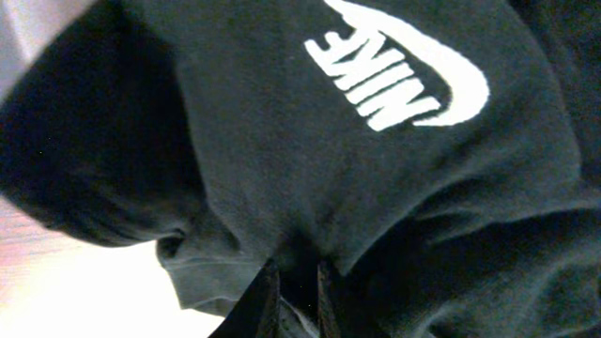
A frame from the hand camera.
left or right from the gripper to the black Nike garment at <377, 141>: Right.
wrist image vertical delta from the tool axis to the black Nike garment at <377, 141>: Up by 37 millimetres.
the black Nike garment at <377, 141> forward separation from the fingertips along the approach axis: 23 millimetres.
